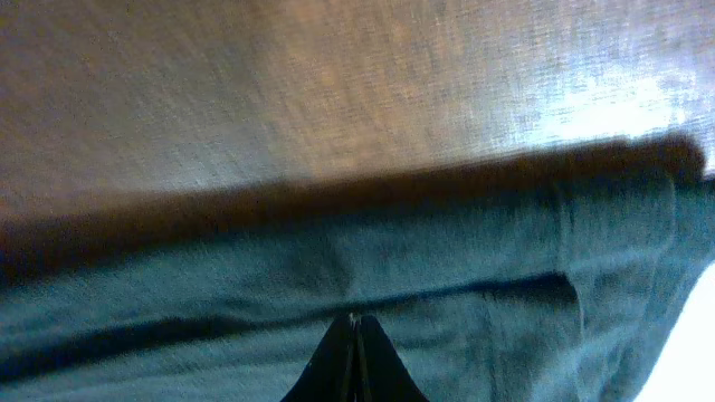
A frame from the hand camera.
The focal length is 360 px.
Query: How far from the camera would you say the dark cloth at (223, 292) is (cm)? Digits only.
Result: 11.9
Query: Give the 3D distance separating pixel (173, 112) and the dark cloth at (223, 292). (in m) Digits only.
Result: 0.059
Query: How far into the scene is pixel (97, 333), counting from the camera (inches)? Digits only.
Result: 5.2
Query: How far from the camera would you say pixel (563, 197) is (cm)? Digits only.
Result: 9.3
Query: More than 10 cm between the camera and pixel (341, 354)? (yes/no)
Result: no
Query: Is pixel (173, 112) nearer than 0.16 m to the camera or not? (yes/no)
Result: yes
